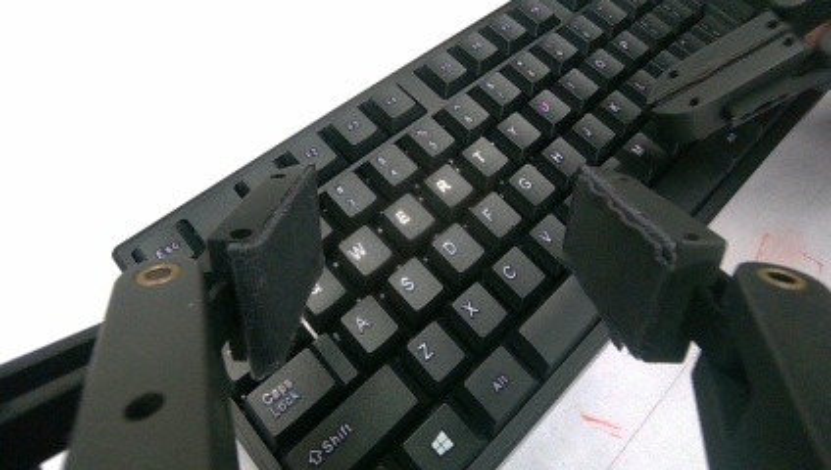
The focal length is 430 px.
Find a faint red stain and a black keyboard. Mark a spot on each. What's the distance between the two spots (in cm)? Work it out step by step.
Faint red stain: pixel (606, 425), depth ≈ 13.8 cm
Black keyboard: pixel (453, 333), depth ≈ 13.2 cm
Gap across the image ≈ 6.0 cm
Depth gap = 13.8 - 13.2 = 0.6 cm
Distance = sqrt(gap across the image^2 + depth gap^2) = sqrt(6.0^2 + 0.6^2) = 6.0 cm
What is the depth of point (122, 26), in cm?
20.0
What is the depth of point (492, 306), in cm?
13.4
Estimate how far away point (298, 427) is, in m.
0.118
